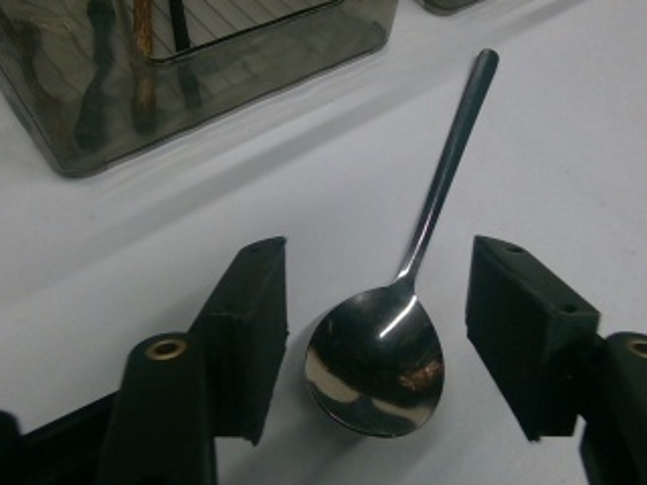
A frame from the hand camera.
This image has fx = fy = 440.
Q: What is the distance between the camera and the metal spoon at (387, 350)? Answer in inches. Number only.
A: 3.8
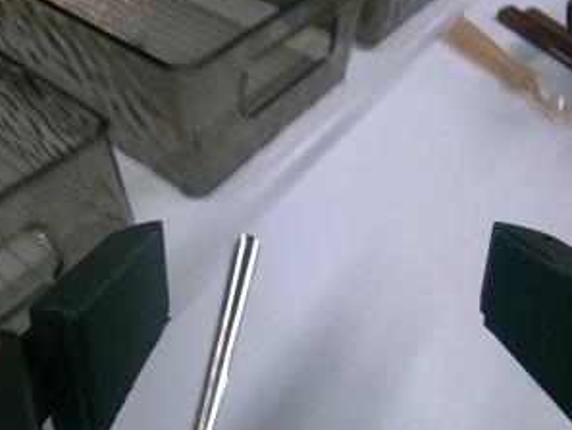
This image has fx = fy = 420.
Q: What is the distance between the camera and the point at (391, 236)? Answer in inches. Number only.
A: 8.4
